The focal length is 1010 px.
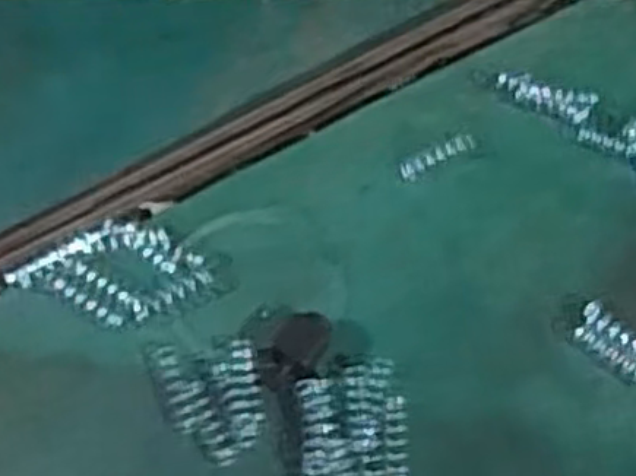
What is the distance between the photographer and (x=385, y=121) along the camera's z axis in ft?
1.677

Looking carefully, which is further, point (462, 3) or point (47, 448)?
point (462, 3)

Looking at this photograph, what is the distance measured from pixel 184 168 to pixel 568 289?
0.190 meters

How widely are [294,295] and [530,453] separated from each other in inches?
4.95

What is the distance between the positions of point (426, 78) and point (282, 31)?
7.8 centimetres

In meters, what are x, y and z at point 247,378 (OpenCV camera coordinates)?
(-0.030, 0.061, 0.434)

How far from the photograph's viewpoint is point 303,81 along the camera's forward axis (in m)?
0.520

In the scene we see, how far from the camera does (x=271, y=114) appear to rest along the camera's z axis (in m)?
0.508

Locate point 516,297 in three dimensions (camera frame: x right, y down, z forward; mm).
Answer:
(92, 28, 466)

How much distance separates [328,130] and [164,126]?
80 mm

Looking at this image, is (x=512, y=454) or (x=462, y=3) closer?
(x=512, y=454)

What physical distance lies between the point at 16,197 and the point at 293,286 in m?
0.135

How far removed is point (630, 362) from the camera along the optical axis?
17.45 inches

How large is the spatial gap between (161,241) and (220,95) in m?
0.089

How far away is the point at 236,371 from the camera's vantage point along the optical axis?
43.6 centimetres

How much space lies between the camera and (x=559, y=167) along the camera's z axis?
0.500 meters

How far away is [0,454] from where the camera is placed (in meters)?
0.420

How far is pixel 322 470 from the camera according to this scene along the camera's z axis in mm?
413

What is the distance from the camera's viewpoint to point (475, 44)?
541 millimetres

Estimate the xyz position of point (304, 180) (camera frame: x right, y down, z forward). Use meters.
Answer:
(-0.006, -0.027, 0.493)
